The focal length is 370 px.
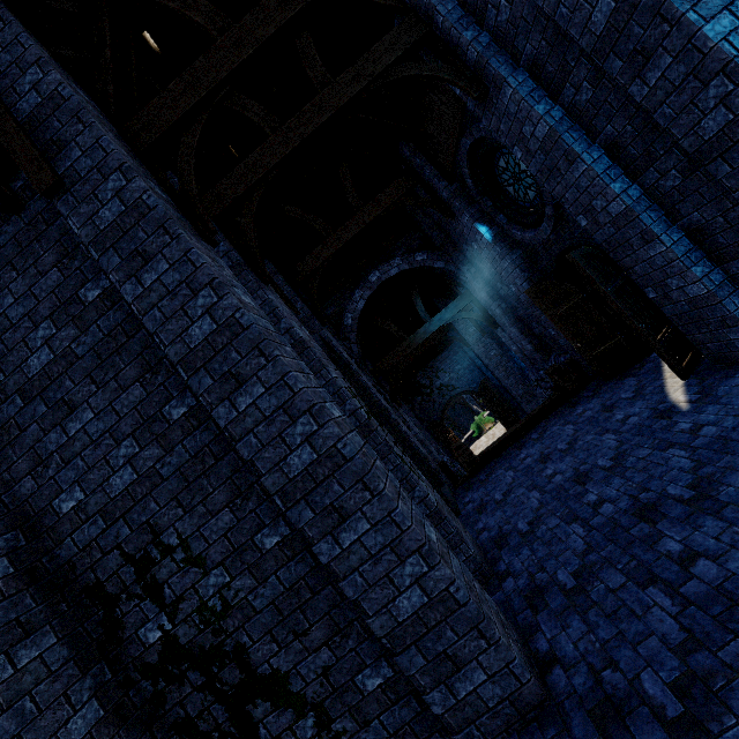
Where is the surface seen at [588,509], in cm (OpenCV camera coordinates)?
(278, 178, 470)

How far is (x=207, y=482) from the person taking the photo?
3604 mm

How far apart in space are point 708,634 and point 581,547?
1634mm

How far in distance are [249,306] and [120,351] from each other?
1.41 meters

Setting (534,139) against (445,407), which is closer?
(534,139)

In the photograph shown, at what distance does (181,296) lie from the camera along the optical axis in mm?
3418

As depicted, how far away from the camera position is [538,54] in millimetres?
4750

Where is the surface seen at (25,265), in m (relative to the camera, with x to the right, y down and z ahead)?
(-3.66, -1.11, 3.94)

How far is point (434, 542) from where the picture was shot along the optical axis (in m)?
3.36

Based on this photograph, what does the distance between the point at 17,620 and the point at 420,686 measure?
141 inches

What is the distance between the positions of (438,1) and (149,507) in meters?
7.50

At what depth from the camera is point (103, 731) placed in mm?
3262

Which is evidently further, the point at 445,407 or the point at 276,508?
the point at 445,407

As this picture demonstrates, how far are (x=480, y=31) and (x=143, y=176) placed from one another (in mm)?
4955

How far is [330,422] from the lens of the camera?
323cm

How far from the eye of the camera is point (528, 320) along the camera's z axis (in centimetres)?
1098

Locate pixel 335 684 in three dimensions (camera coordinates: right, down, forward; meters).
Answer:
(-0.31, 2.88, 3.38)

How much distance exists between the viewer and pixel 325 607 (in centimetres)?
342

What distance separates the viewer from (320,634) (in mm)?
3416

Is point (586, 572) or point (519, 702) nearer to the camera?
point (519, 702)

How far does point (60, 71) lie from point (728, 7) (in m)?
6.29

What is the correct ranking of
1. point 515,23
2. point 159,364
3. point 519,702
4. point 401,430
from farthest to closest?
point 401,430 → point 515,23 → point 159,364 → point 519,702

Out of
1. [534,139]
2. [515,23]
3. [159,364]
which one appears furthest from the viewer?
[534,139]
